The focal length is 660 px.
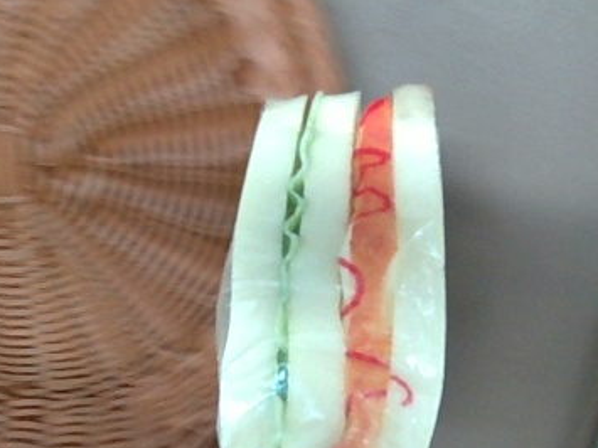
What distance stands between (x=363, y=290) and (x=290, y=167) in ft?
0.126

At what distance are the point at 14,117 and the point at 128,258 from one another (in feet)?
0.235

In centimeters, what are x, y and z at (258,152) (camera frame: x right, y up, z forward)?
(-0.9, 1.7, 16.2)

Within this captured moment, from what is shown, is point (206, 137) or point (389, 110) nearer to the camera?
point (389, 110)

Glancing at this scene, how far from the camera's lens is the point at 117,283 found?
291mm

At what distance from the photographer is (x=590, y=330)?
10.62 inches

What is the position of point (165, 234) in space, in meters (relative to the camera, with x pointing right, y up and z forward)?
(-0.055, -0.005, 0.282)

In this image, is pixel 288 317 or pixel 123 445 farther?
pixel 123 445

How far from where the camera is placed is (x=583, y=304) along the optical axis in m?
0.268

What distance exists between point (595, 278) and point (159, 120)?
0.192 m

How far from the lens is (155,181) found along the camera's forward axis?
0.278 m

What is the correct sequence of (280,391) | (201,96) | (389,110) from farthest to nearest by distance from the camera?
(201,96), (389,110), (280,391)

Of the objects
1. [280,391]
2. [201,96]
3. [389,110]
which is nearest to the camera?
[280,391]

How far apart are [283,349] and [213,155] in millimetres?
155

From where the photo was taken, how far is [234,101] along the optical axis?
0.265 m

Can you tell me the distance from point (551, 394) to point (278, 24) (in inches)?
7.65

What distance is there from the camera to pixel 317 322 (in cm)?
12.9

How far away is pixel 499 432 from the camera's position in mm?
286

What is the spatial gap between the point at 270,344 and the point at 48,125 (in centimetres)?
19.0

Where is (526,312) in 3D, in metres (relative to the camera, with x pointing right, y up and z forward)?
(0.099, -0.038, 0.273)

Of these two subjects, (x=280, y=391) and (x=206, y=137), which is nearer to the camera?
(x=280, y=391)

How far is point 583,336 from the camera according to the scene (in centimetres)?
27.1

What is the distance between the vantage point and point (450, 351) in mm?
283
